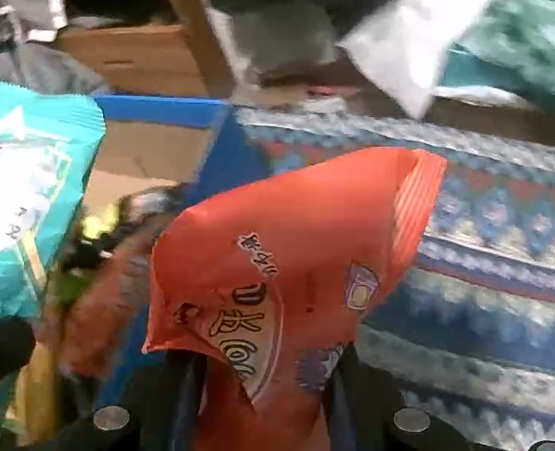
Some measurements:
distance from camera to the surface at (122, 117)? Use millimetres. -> The depth is 356 mm.
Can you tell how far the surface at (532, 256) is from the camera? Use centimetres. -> Estimated at 31.2 cm.
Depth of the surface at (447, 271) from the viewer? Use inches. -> Looks like 12.6 in.
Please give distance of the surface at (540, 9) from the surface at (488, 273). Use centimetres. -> approx 25.0 cm
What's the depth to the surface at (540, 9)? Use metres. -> Looks like 0.357 m.
